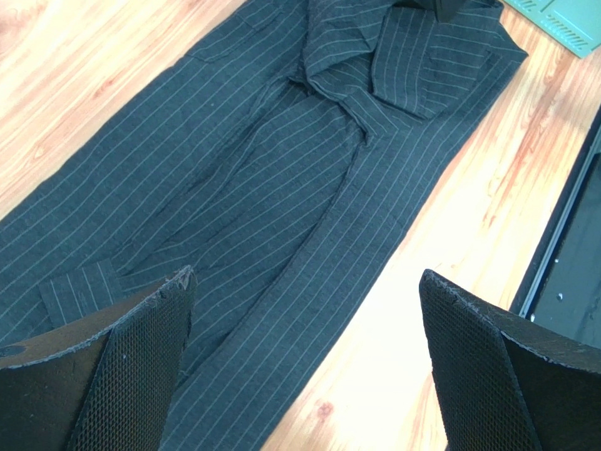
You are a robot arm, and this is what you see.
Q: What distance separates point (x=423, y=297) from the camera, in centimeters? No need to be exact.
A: 14 cm or so.
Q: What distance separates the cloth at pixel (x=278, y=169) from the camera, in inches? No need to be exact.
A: Maybe 15 in.
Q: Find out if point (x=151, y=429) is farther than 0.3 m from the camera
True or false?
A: false
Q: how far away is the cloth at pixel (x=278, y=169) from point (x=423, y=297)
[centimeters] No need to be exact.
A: Approximately 25 cm.
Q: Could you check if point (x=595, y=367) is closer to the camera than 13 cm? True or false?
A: true
